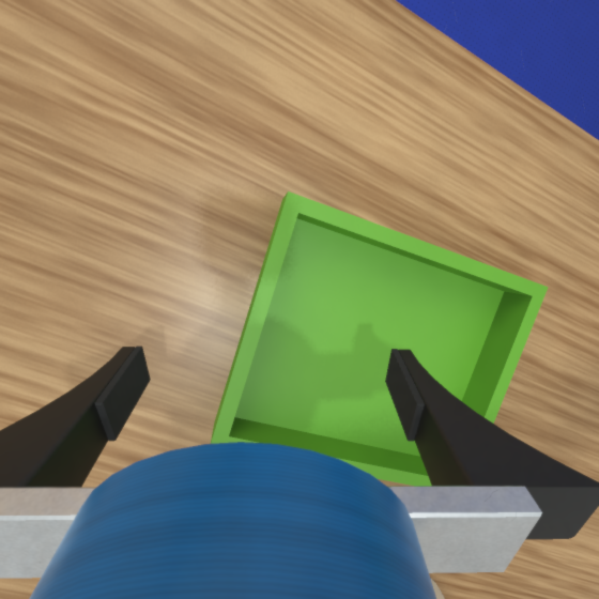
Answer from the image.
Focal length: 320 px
Relative to the camera, is the spot at pixel column 206, row 156 farther off than the spot at pixel column 473, row 201? (yes/no) -> No.
Depth of the tray at column 355, row 333 from the viewer (cm)? Round it. Tell me briefly. -> 15 centimetres, roughly.
Give an estimate of the distance between the spot at pixel column 473, row 201 and the tray at column 355, row 333. Answer in cm. Round it. Tell me briefly. -> They're about 8 centimetres apart.
Along the viewing direction, how far away is the spot at pixel column 153, row 60 (cm)? Round it. Tell me briefly. -> About 12 centimetres.
